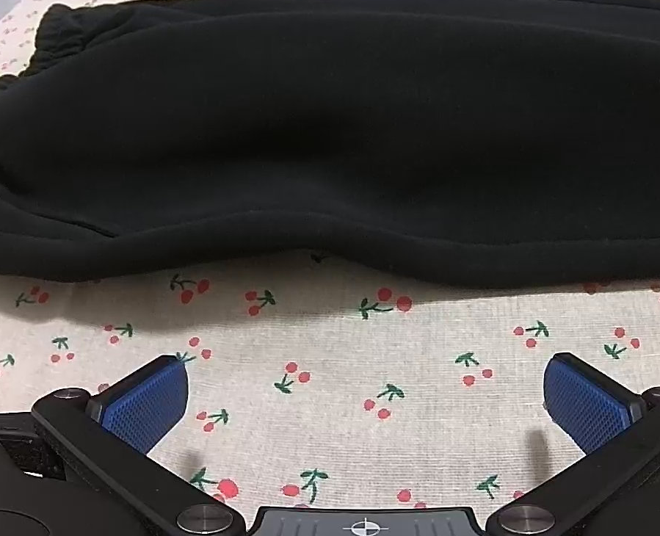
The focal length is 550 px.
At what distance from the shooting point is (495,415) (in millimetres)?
151

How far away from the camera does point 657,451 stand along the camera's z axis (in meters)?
0.071

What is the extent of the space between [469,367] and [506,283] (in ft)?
0.109

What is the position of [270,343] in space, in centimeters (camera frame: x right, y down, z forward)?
(-2.0, 2.5, 17.7)

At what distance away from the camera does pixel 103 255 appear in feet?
0.602

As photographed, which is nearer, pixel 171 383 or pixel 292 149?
pixel 171 383

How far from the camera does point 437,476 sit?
14.2cm

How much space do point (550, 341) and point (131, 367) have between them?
139 millimetres

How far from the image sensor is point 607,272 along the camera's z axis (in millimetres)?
171

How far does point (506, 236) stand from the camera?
18.2 centimetres

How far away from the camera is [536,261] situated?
174 millimetres

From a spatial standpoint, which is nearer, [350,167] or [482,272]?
[482,272]

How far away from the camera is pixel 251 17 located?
8.08 inches

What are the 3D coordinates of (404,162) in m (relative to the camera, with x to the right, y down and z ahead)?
(0.027, -0.038, 0.195)

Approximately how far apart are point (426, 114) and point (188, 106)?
93 mm

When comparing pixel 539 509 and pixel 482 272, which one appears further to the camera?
pixel 482 272

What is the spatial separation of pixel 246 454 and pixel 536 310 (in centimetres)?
10.2

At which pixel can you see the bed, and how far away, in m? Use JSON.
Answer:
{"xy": [367, 366], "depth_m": 0.167}
